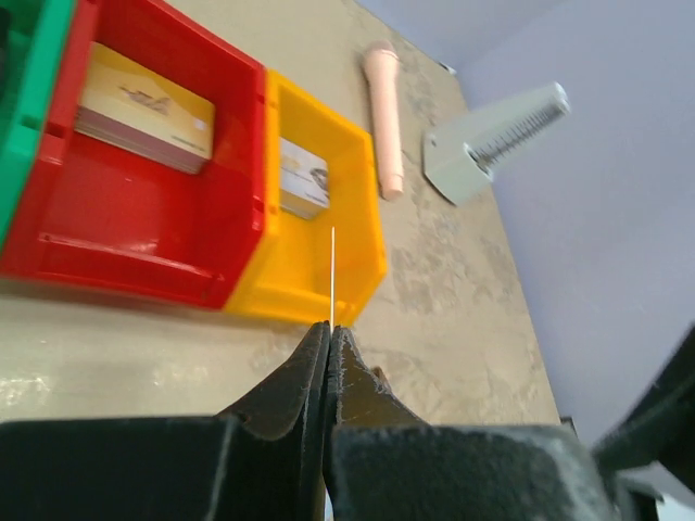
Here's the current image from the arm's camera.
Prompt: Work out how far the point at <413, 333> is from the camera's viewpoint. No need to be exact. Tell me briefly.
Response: It's about 48 centimeters away.

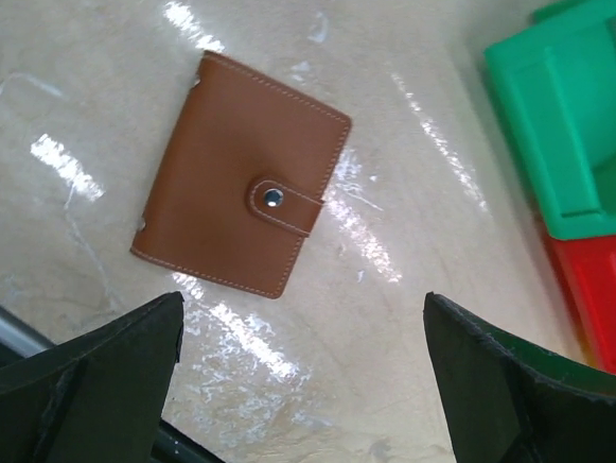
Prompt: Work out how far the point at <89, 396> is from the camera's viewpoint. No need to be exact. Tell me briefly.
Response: It's about 9 centimeters away.

